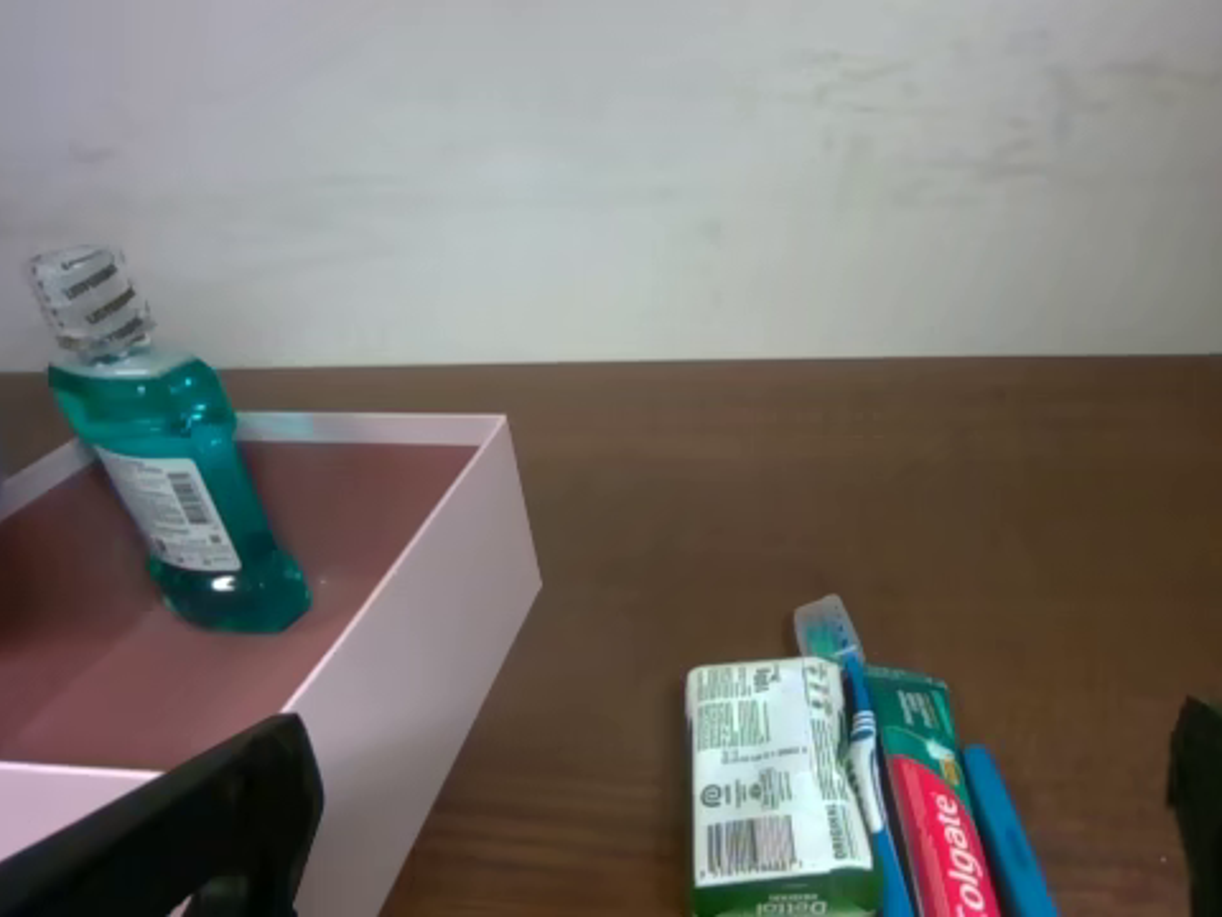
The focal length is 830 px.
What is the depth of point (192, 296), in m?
0.662
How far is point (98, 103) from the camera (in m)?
0.592
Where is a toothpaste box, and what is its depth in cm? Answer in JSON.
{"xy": [950, 874], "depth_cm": 24.1}
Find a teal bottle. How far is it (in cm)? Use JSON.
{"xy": [141, 393], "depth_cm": 31.3}
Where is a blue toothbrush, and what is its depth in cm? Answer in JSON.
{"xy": [826, 632], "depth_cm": 34.4}
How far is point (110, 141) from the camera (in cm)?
60.4
